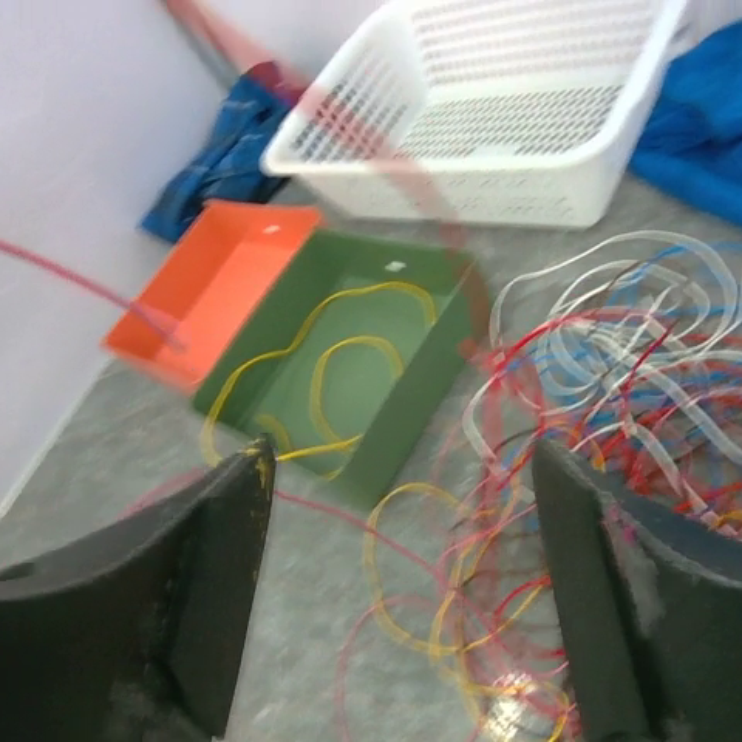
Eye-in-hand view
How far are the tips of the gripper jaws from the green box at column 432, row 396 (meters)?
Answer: 0.299 meters
